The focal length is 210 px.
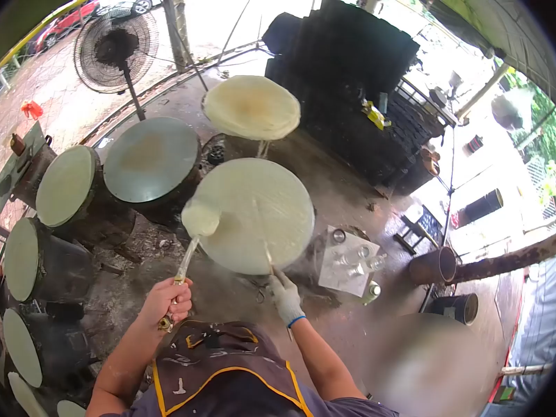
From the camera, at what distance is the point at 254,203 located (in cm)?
61.9

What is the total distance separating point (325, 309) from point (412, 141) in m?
1.46

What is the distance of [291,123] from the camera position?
0.81 metres

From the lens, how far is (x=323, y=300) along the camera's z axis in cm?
140.2

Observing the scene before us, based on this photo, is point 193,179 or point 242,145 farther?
point 242,145

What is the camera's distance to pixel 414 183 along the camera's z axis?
1.73 m

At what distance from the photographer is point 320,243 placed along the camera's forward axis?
1054 millimetres

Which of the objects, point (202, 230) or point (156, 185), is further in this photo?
point (156, 185)

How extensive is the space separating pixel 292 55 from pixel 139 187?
157.6cm

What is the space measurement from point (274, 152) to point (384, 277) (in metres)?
1.46

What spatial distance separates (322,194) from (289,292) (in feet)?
4.62

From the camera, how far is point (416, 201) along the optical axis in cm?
199.4

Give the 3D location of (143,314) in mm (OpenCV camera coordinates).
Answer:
(-207, 165, 253)

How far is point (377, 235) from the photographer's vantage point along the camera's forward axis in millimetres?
1764

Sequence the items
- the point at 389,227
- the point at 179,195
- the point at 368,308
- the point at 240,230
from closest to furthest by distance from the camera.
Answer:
the point at 240,230 → the point at 179,195 → the point at 368,308 → the point at 389,227

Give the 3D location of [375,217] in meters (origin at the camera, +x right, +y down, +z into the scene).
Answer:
(0.886, 0.079, 1.789)

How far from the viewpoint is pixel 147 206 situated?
65.5cm

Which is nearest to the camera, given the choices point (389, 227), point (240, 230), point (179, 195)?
point (240, 230)

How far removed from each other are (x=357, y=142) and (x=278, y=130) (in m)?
0.98

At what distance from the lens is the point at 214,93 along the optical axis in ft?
2.39

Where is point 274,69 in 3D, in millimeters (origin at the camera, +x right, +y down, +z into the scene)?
(-14, -1167, 1524)

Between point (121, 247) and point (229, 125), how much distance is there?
0.93 metres

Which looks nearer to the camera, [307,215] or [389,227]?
[307,215]
